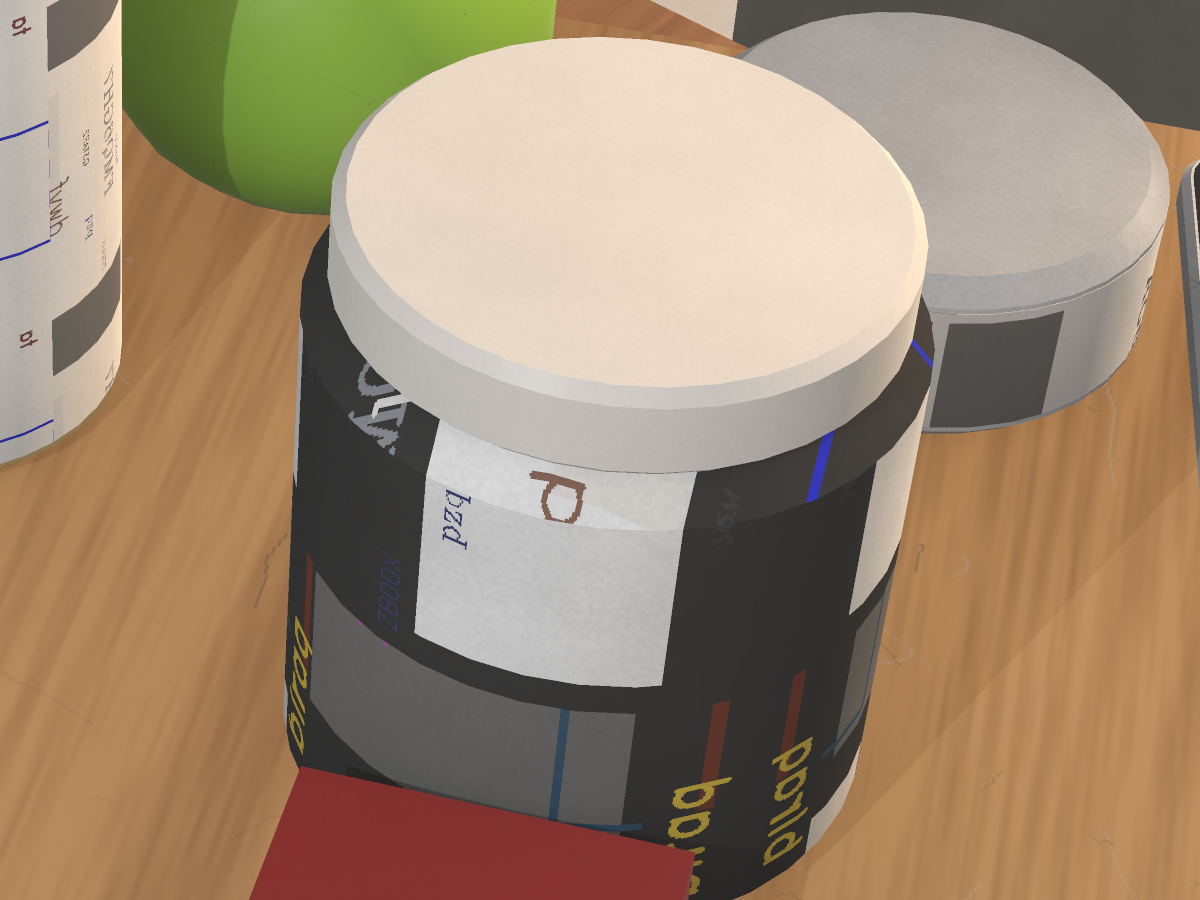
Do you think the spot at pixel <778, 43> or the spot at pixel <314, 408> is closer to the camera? spot at pixel <314, 408>
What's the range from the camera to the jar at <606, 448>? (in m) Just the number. 0.469
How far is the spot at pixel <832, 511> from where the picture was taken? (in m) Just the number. 0.486
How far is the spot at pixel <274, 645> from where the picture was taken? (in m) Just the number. 0.572
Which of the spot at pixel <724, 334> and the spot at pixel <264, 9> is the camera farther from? spot at pixel <264, 9>
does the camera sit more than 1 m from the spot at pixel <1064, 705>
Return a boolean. false
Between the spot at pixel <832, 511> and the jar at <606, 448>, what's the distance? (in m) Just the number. 0.036
